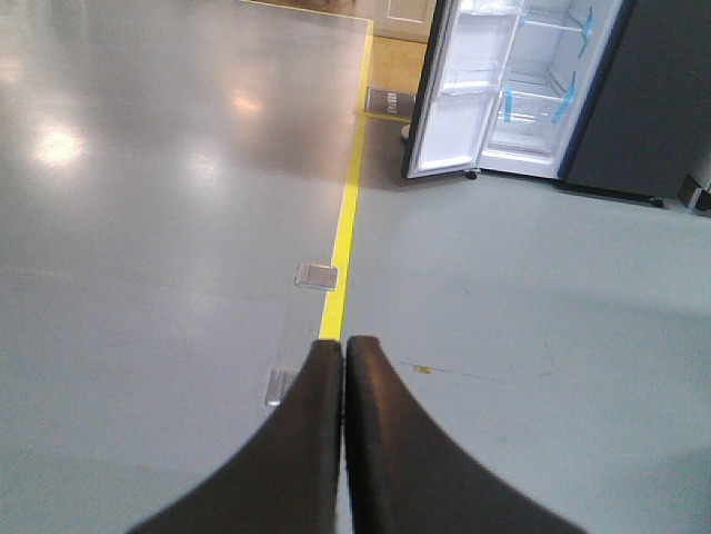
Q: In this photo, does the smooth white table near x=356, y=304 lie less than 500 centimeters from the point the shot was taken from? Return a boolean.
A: Smooth white table not found.
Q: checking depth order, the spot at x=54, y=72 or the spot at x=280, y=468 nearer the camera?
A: The spot at x=280, y=468.
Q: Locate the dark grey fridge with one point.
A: x=656, y=99
